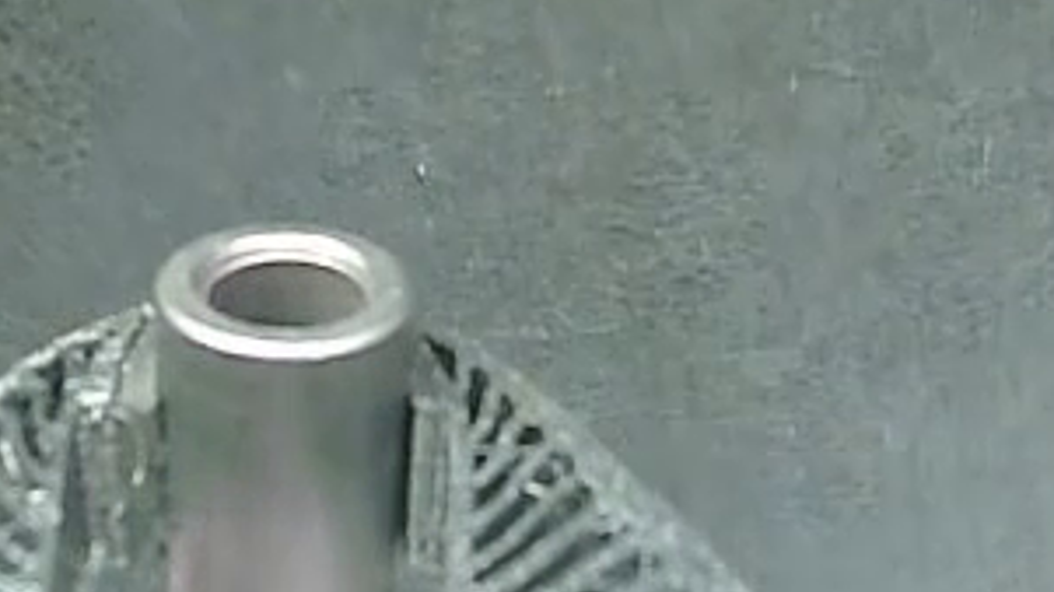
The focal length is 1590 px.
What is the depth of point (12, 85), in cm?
24.4
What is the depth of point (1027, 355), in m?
0.221
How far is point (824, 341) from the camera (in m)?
0.225
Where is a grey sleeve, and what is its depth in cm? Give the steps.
Location: (278, 499)
Endpoints: (170, 491), (407, 481)
Apparent span = √((407 − 170)² + (491 − 481)²) = 237 px
True span ≈ 1.9 cm
Distance from the camera = focal length × true span ÷ apparent span = 1590 × 1.9 ÷ 237 = 12.7 cm
